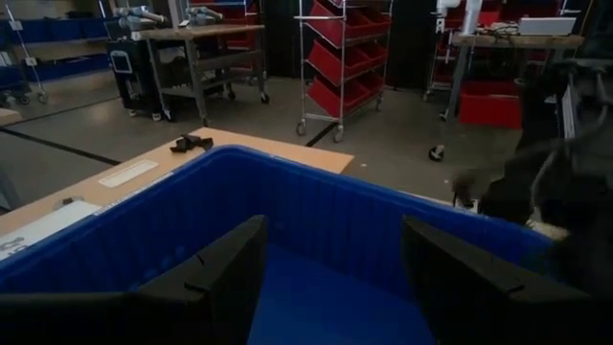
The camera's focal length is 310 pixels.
point (353,198) observed depth:
1.7 ft
point (293,103) depth (from camera):
13.0 ft
point (412,154) observed depth:
8.9 ft
3D distance between point (293,103) and point (6,184):
9.3 ft
Euclidean distance point (27,111) to point (414,170):
16.0 ft
measured distance point (559,34) to point (353,198):
7.4 ft
depth margin point (27,111) over point (559,34):
7.0 ft
